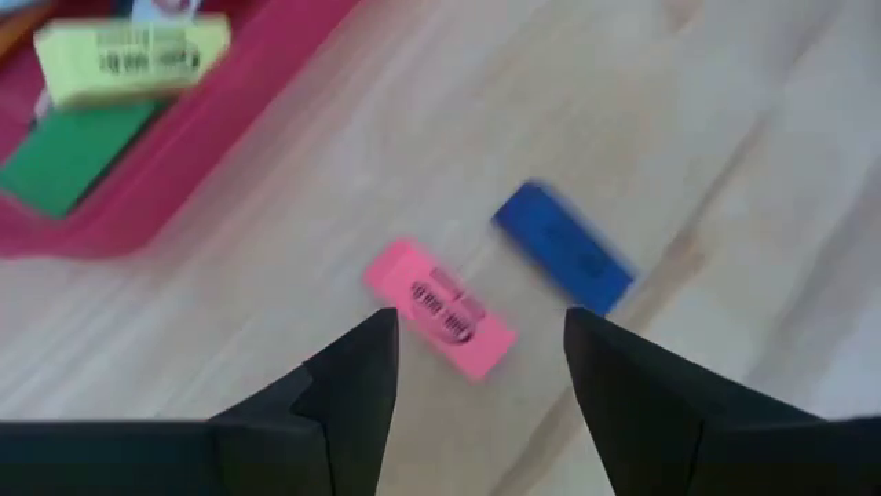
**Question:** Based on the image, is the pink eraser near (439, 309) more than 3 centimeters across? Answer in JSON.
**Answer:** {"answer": false}

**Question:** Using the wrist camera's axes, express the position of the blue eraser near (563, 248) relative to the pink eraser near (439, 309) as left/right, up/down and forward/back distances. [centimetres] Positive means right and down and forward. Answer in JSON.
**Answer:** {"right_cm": 4.1, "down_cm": -1.9, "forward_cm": 0.8}

